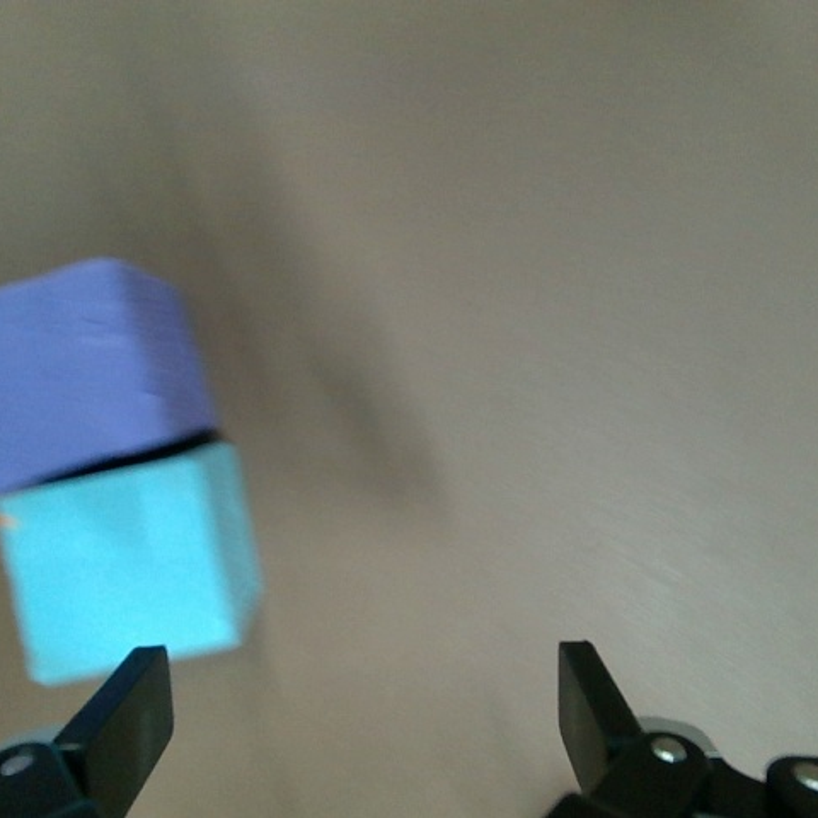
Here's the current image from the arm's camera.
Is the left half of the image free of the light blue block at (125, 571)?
No
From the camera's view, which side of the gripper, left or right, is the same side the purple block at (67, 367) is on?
Left
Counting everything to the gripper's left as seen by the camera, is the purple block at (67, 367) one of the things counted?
Yes
